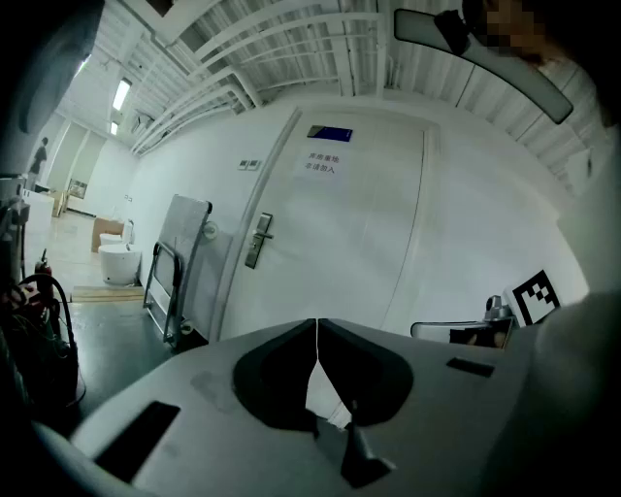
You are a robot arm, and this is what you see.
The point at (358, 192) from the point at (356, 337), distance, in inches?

29.8 in or so.

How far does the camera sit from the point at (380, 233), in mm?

About 674 mm from the camera.

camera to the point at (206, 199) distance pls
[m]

About 1.045 m from the camera.

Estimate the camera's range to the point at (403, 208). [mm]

The point at (403, 208) sits about 662 mm away.

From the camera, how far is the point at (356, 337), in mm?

Depth: 76 mm.

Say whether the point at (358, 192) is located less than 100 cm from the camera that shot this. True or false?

true

